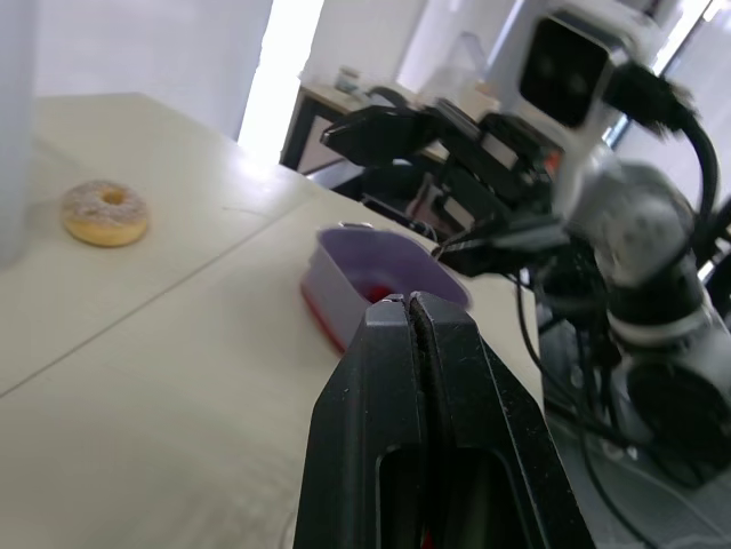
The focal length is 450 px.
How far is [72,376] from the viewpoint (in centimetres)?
30.6

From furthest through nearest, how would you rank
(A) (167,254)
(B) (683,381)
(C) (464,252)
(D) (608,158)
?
1. (A) (167,254)
2. (B) (683,381)
3. (D) (608,158)
4. (C) (464,252)

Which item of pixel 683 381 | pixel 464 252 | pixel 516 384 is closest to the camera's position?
pixel 516 384

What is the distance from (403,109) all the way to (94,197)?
353 mm

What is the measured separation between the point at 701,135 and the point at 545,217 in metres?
0.069

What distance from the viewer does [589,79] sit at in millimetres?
183

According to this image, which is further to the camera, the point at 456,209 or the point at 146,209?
the point at 146,209

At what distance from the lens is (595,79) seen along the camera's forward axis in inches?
7.14

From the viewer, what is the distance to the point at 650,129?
0.182 meters

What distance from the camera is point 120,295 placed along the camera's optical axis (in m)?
0.384

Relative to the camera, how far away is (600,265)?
289 millimetres

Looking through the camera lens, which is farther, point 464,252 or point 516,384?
point 464,252

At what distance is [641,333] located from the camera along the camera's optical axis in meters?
0.298

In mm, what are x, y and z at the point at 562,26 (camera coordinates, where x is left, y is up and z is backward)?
(-81, 102, -182)

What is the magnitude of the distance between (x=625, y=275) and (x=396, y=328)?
0.255 meters

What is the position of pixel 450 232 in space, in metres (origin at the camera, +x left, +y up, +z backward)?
(-0.043, 0.022, -0.229)

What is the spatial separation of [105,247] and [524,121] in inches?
15.39

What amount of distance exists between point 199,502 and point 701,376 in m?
0.329

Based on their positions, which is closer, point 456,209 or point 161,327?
point 456,209

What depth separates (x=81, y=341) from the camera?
332 mm

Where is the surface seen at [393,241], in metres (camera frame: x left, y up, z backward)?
(-0.033, 0.040, -0.537)

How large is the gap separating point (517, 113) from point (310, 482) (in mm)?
203

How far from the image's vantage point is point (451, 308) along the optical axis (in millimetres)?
83
